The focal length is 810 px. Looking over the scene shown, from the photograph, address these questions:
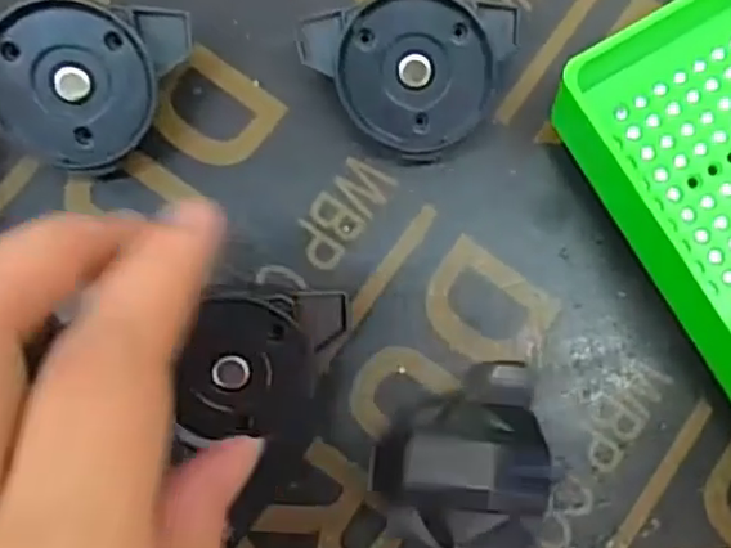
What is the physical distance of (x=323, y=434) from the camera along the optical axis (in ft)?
0.754

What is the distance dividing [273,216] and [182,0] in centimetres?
6.8

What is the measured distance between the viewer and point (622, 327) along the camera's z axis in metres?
0.230

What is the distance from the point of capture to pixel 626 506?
8.75 inches

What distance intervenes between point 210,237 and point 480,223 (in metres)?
0.093

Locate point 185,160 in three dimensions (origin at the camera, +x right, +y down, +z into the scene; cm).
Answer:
(-5.0, -3.3, 24.2)

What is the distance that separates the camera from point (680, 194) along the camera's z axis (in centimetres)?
22.0

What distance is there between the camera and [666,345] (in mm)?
227

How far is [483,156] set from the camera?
0.238 metres

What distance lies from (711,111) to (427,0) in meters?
0.087

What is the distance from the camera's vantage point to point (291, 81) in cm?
24.2

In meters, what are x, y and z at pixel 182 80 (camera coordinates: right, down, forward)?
(-0.051, -0.056, 0.244)

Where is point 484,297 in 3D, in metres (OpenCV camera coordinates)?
(0.035, 0.007, 0.231)

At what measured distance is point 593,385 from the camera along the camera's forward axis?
22.7 centimetres

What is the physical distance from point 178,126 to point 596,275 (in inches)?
5.09

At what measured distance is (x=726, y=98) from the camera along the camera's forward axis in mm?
222
